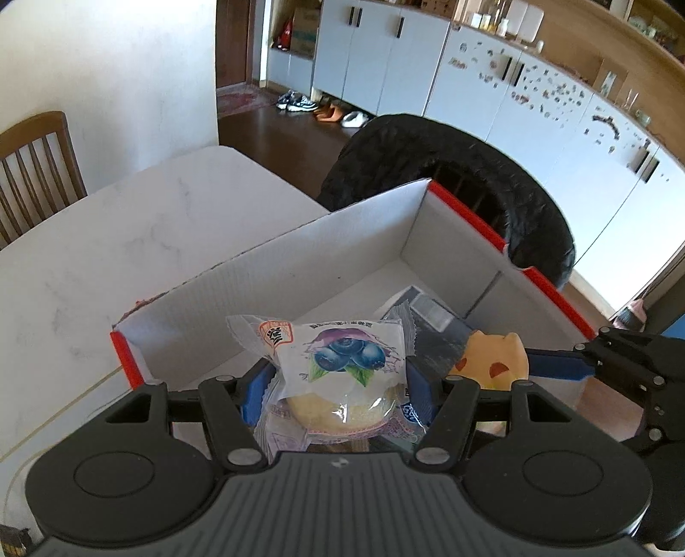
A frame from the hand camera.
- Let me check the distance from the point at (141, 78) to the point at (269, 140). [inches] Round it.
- About 50 inches, straight-line.
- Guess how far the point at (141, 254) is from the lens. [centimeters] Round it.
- Somewhere near 31 centimeters.
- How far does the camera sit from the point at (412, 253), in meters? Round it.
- Maybe 0.33 meters.
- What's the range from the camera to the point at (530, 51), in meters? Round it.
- About 1.05 meters from the camera.
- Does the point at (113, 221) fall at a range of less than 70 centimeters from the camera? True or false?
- True
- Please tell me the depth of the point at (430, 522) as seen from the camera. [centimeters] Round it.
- Estimated at 4 centimeters.
